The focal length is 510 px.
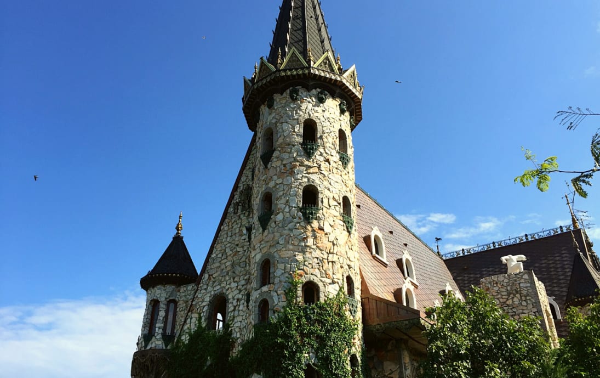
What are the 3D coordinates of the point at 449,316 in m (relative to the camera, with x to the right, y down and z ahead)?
(5.14, 4.40, 17.47)

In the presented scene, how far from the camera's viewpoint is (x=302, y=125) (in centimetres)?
2086

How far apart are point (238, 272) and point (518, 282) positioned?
13.1 meters

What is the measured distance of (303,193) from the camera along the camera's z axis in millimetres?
20406

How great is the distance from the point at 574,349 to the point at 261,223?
12.0m

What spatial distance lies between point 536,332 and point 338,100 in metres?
12.0

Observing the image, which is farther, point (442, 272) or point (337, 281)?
point (442, 272)

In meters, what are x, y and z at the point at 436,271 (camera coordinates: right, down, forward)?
(9.37, 5.62, 34.66)

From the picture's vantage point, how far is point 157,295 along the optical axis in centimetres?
2419

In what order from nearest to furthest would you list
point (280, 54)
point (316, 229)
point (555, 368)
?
point (555, 368), point (316, 229), point (280, 54)

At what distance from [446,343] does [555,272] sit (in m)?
22.4

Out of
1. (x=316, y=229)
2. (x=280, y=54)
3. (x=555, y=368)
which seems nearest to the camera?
(x=555, y=368)

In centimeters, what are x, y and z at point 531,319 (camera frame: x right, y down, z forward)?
(809, 455, 1769)

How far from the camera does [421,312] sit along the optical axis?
23.7m

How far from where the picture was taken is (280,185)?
1964 centimetres

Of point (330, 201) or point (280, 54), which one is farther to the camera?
point (280, 54)

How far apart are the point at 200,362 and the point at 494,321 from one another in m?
11.2

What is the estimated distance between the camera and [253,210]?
20.7 m

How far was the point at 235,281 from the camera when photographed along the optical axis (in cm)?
2158

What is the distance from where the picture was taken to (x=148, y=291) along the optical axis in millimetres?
24656

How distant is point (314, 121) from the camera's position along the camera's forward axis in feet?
69.4

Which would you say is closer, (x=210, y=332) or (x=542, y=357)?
(x=542, y=357)

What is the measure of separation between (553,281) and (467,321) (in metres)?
20.3
